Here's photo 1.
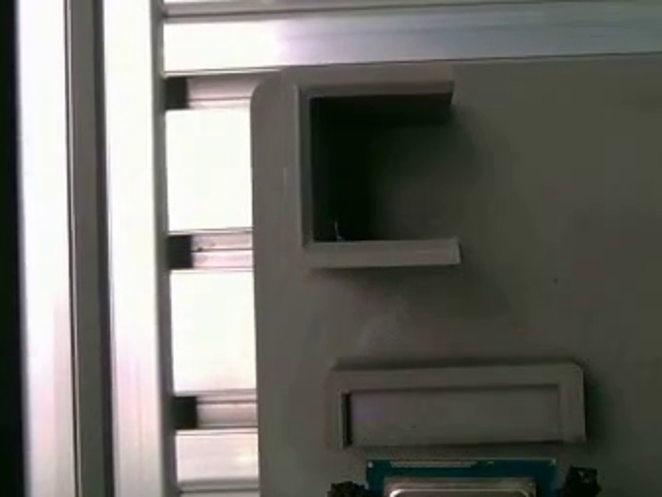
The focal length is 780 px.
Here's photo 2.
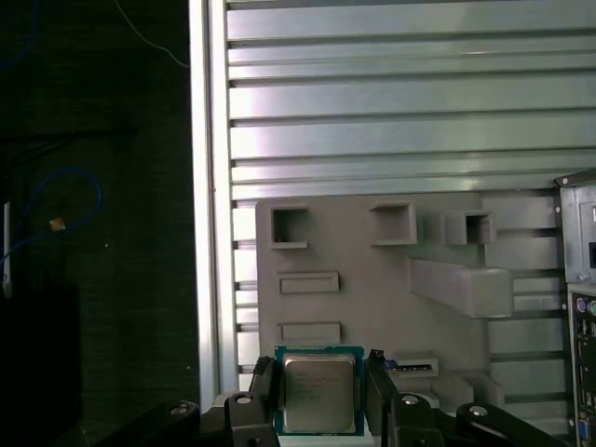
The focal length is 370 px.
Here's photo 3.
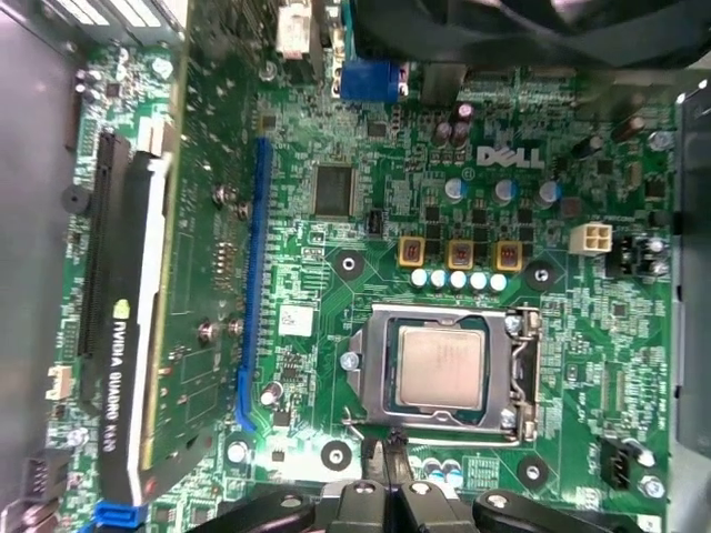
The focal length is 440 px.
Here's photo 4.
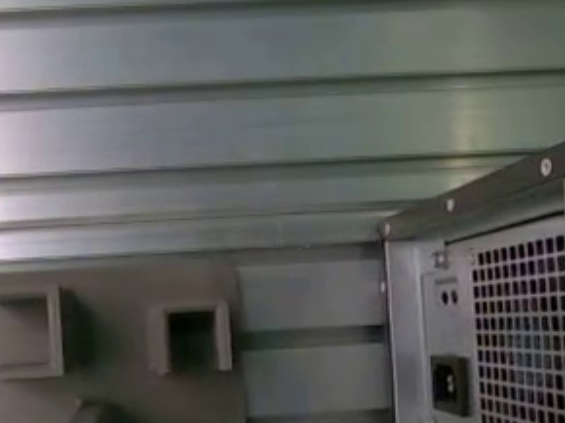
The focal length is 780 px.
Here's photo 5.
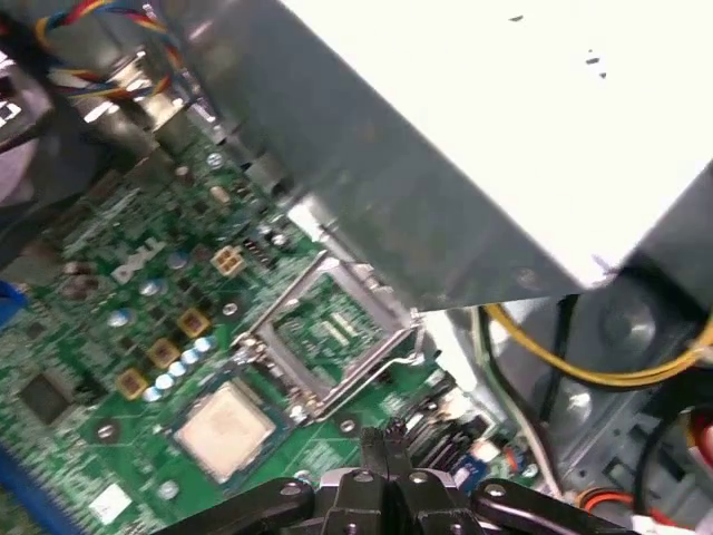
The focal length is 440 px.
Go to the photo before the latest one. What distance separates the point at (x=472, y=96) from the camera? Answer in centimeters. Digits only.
40.2
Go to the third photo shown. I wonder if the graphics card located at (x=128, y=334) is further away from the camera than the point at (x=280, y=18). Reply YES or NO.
NO
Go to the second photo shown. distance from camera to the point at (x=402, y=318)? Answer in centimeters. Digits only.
35.0
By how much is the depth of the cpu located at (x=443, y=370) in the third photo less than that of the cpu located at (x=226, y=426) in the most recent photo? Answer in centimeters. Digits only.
2.5
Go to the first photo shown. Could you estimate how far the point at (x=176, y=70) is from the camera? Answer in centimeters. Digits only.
20.2
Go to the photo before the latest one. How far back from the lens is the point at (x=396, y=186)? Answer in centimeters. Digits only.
38.8
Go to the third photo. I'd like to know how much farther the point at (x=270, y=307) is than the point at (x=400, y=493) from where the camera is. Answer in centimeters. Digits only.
6.9
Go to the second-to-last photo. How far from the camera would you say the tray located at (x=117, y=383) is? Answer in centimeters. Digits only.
34.5
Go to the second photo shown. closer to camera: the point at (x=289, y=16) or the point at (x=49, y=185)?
point at (x=289, y=16)
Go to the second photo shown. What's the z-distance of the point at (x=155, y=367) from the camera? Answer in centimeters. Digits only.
119.9
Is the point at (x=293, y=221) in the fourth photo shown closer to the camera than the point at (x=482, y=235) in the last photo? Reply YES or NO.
NO
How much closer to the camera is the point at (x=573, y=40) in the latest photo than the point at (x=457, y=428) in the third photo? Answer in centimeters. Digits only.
9.4
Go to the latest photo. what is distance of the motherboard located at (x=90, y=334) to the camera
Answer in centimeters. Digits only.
19.8
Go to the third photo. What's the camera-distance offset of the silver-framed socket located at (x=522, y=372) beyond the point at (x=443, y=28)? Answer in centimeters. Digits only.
4.9
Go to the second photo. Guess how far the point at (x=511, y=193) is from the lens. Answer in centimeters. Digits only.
36.2
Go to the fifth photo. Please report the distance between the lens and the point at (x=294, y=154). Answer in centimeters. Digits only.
14.6
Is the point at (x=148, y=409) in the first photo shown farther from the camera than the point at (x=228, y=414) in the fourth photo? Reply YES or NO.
NO
